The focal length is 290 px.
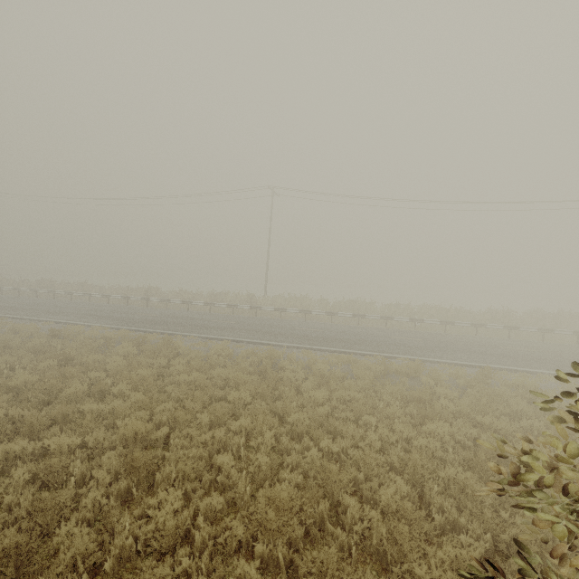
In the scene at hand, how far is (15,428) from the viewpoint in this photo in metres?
6.86

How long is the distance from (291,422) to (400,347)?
32.0 ft

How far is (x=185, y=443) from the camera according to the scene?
6430mm

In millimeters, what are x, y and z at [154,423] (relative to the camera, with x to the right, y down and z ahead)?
(-3351, 3328, 7172)

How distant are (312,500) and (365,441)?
2769mm

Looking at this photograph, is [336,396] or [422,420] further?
[336,396]

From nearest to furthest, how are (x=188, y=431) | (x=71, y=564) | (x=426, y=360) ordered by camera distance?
1. (x=71, y=564)
2. (x=188, y=431)
3. (x=426, y=360)

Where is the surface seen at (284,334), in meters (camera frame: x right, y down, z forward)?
(-0.29, 2.62, 16.92)

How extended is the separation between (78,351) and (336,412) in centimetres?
1056

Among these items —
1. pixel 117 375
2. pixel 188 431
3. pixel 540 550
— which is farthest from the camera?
pixel 117 375

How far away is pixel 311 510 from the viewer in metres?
4.51

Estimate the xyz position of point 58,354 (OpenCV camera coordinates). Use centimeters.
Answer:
(-858, 240, 1074)

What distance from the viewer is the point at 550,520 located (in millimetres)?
2053

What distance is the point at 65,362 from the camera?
10773 millimetres

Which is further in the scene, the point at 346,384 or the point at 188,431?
the point at 346,384

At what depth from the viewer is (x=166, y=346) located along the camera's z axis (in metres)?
12.4

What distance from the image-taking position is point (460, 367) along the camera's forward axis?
41.7 feet

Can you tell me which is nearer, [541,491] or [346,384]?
[541,491]

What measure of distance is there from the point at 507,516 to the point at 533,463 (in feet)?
10.2

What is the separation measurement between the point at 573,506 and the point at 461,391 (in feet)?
31.0

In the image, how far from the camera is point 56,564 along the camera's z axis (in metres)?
3.86

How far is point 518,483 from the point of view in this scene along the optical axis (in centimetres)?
274
